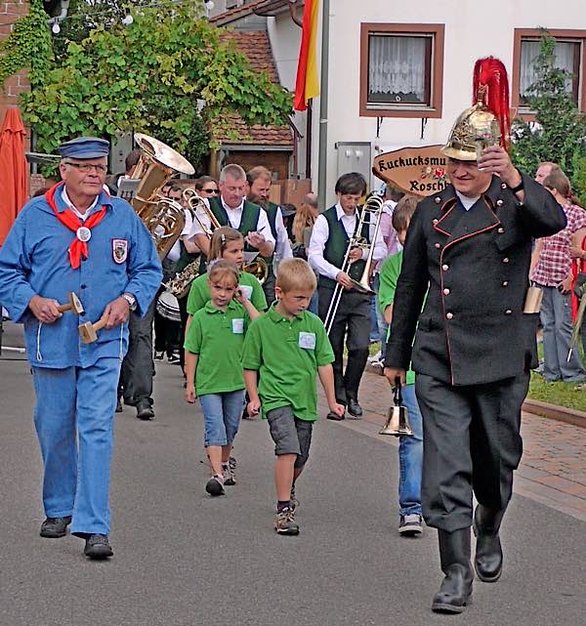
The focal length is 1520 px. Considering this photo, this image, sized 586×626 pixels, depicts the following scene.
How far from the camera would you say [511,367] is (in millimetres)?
6230

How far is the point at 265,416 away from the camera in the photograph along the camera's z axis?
800 centimetres

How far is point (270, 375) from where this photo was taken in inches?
313

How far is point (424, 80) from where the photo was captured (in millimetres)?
28578

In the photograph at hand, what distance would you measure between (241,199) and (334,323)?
4.56 ft

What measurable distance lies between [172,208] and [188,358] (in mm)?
3181

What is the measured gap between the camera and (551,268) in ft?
45.4

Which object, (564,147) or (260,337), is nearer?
(260,337)

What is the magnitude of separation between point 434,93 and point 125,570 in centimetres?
2242

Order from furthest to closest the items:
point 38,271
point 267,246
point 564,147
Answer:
point 564,147
point 267,246
point 38,271

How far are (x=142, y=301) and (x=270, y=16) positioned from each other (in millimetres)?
24918

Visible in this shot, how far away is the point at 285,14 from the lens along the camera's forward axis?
101ft

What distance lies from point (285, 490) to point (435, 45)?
70.4ft

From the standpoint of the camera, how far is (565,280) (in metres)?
13.6

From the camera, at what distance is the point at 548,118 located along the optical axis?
18.8 m

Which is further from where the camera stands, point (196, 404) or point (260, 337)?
point (196, 404)

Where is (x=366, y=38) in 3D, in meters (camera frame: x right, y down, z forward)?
(1.35, -5.04, 27.91)

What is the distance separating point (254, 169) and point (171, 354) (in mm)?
3259

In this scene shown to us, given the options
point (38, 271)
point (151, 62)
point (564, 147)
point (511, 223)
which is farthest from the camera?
point (151, 62)

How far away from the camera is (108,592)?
6410 mm

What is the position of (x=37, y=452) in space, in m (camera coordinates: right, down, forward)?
(-1.70, 0.93, 10.11)

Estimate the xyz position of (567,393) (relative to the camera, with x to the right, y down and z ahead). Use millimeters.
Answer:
(2385, 695, 13180)

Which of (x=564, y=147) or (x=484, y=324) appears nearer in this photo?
(x=484, y=324)
